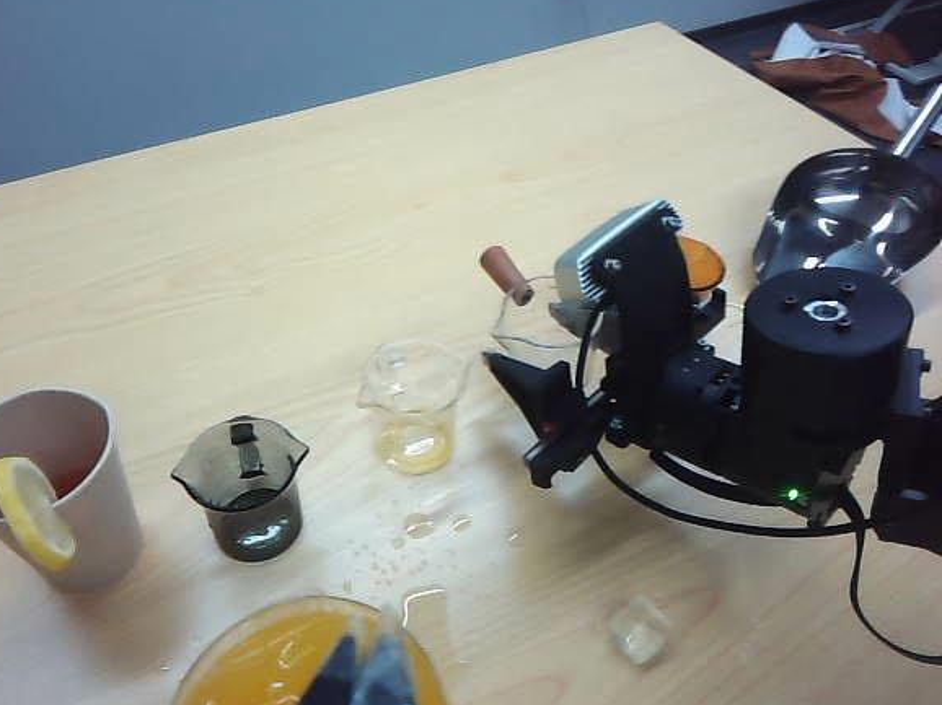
Figure out whether the reddish-brown stub handle lies left or right of the hand. Tell me briefly. For the reddish-brown stub handle, it's right.
Looking down the gripper's axis, how far ahead of the tips is the reddish-brown stub handle (metres)? Tell me briefly. 0.406 m more.
The measuring cup located at 411,386 — how far ahead of the fingertips along the approach axis (metres)? Tell me briefly. Looks like 0.368 m.
